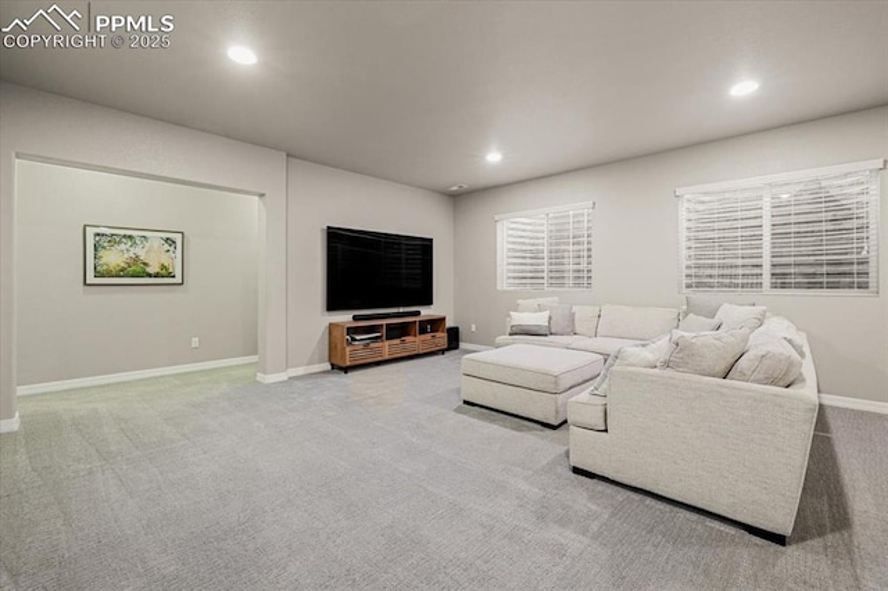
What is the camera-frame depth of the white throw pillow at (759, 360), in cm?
181.8
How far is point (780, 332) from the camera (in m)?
2.394
